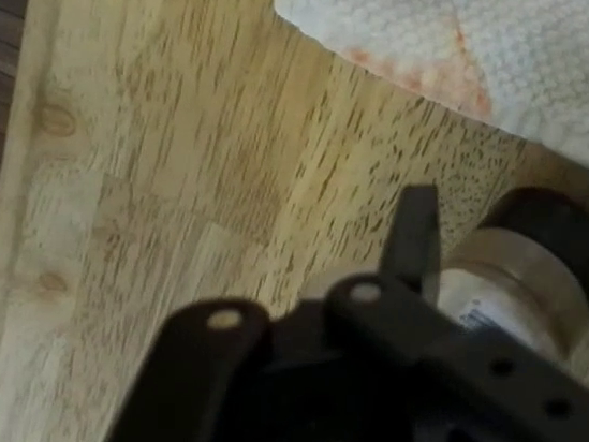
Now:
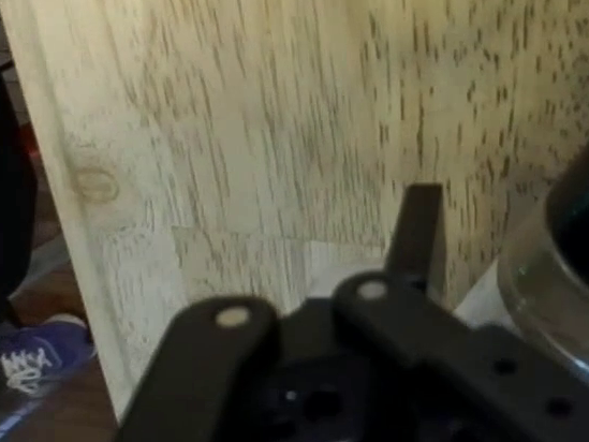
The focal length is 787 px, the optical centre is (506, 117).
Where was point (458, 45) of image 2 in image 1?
[378, 135]
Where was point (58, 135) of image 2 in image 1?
[42, 71]
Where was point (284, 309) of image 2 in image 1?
[168, 261]
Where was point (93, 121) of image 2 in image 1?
[78, 75]
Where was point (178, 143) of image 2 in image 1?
[140, 116]
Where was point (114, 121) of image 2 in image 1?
[94, 82]
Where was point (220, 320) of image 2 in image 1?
on the gripper
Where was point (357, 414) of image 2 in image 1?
on the gripper
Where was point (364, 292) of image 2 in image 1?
on the gripper
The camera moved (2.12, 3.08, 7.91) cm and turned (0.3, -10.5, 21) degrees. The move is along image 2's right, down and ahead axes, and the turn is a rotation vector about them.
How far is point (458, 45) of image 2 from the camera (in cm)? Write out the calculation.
Same point in image 1: (378, 135)
Lens distortion: small
With the camera's turn undone = (378, 135) rotated by (-0.3, 10.5, -21) degrees = (536, 157)
Shift in y = 157 - 45 = 112 px
Pixels from centre = 157 - 117 = 40 px
Depth = (focal length × move down - pixels from centre × move ahead) / shift = (787 × 3.08 - 40 × 7.91) / 112 = (2423.96 - 316.4) / 112 = 2107.56 / 112 = 18.8 cm
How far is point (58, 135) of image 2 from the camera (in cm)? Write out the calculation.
Same point in image 1: (42, 71)
Lens distortion: small
With the camera's turn undone = (42, 71) rotated by (-0.3, 10.5, -21) degrees = (230, 209)
Shift in x = 230 - 58 = 172 px
Pixels from centre = 230 - 506 = -276 px
Depth = (focal length × move right - pixels from centre × move ahead) / shift = (787 × 2.12 - (-276) × 7.91) / 172 = (1668.44 - (-2183.16)) / 172 = 3851.6 / 172 = 22.4 cm
